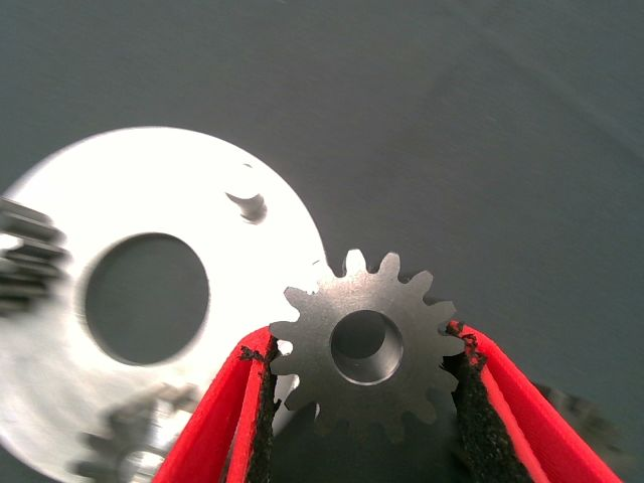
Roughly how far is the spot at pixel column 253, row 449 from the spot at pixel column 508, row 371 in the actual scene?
4.9 centimetres

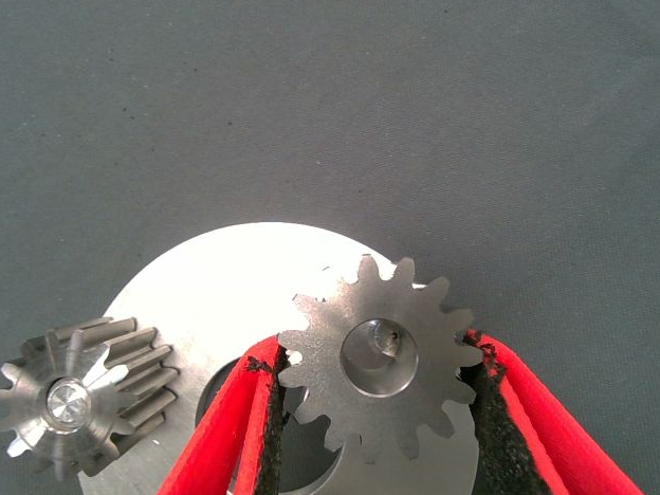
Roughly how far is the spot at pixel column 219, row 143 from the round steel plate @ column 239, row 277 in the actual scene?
5.0 centimetres

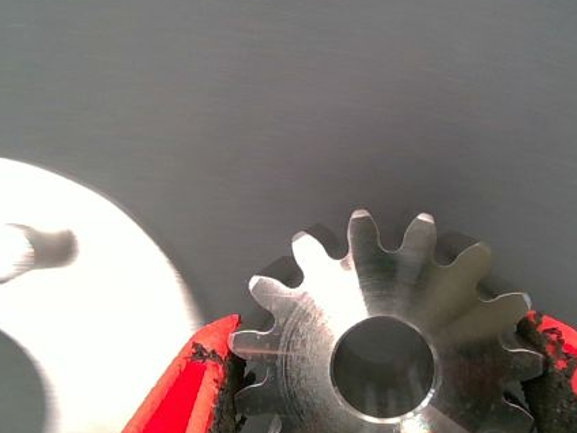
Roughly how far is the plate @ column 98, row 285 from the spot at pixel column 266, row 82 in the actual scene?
7.4 centimetres

